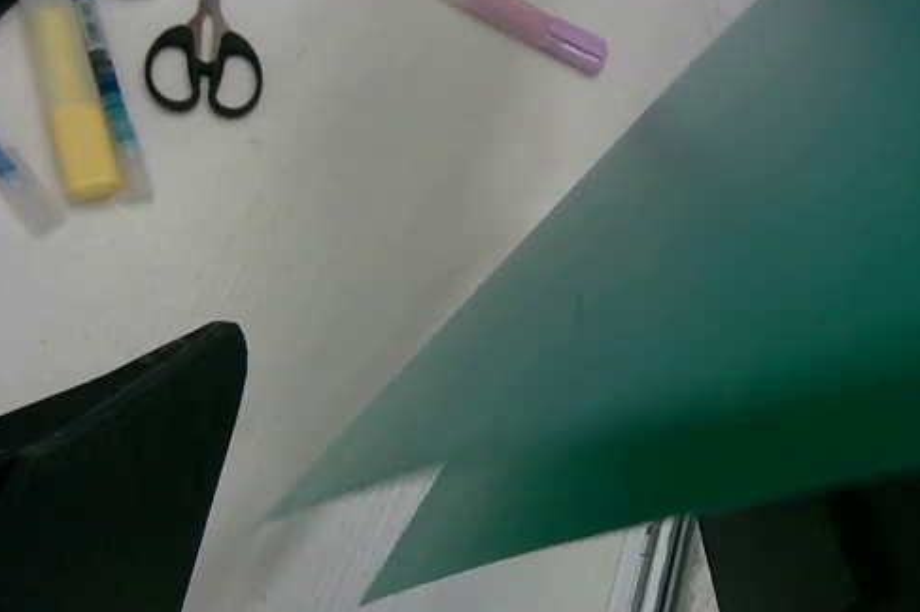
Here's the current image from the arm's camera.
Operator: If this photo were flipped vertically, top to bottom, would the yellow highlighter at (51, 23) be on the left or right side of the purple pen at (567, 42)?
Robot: left
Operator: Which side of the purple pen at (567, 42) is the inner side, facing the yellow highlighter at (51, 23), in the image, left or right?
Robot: left
